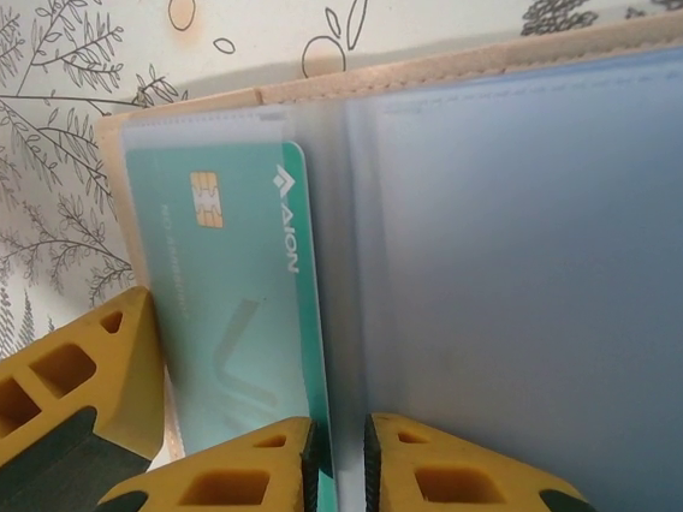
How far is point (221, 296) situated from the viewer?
0.10m

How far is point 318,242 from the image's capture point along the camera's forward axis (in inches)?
3.50

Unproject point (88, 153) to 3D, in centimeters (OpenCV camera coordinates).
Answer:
(-7.3, -2.9, 13.5)

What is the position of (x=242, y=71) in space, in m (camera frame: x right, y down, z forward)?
(-0.020, -0.037, 0.095)

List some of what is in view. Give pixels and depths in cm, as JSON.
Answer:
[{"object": "card holder", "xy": [434, 66], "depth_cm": 7.3}, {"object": "teal card", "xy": [236, 304], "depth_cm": 10.2}]

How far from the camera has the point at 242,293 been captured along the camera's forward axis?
100mm

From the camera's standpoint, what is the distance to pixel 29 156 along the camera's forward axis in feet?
0.51

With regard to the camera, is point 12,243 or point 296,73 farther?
point 12,243

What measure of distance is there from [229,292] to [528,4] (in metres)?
0.07

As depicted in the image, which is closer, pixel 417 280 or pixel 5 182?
pixel 417 280

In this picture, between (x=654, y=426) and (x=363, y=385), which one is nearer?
(x=654, y=426)

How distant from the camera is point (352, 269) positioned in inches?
3.38

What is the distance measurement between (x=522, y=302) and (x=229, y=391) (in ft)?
0.24

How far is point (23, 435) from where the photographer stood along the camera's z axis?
86mm

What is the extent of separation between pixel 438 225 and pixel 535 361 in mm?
26

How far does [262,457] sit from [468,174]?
0.05m

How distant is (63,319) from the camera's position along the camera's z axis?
172 millimetres

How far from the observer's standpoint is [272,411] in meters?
0.10
